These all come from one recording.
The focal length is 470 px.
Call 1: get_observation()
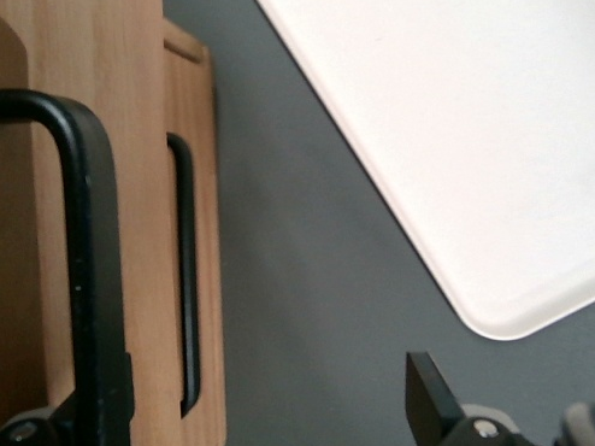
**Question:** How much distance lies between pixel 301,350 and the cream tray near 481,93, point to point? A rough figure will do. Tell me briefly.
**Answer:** approx 249 millimeters

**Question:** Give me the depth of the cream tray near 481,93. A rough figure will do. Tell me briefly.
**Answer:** Roughly 341 millimeters from the viewpoint.

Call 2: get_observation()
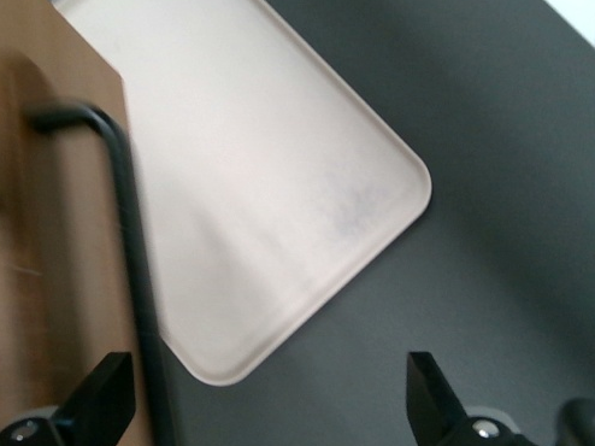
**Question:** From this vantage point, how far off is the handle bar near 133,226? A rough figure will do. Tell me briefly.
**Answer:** Estimated at 187 millimeters.

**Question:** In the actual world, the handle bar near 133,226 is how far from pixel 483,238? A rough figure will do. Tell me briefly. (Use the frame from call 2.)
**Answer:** 318 millimeters

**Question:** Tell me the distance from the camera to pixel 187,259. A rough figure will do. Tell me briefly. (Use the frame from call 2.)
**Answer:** 420 millimeters.

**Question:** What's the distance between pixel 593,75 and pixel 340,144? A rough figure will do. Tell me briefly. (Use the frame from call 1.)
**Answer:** Approximately 187 millimeters.

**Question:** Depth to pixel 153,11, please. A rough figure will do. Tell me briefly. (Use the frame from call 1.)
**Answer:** Maybe 236 millimeters.

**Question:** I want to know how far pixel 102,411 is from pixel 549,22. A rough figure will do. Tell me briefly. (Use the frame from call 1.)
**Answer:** Best guess: 365 millimeters.

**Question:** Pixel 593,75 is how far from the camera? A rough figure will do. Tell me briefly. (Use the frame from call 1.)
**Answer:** Around 325 millimeters.

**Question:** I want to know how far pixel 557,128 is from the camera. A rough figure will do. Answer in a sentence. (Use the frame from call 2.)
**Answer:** It's about 410 millimeters away.

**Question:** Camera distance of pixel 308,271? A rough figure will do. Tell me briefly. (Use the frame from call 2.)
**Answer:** Close to 413 millimeters.

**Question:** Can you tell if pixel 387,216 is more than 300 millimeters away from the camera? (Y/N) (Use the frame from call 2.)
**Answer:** Y

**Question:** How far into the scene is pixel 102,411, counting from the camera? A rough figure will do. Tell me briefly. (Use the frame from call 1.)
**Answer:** About 118 millimeters.

